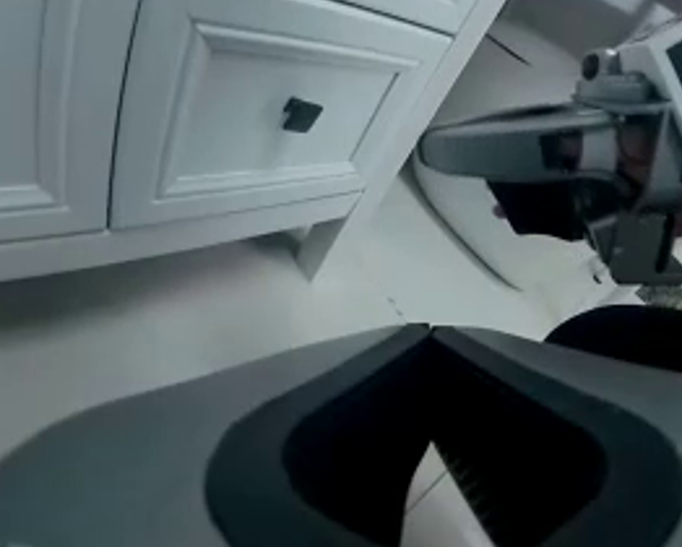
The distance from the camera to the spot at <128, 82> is 22 cm.
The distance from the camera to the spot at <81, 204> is 29 cm.
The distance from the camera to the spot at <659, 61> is 12 cm.
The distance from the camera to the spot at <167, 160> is 30 cm.
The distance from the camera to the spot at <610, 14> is 84 cm.
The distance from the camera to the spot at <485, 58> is 70 cm.
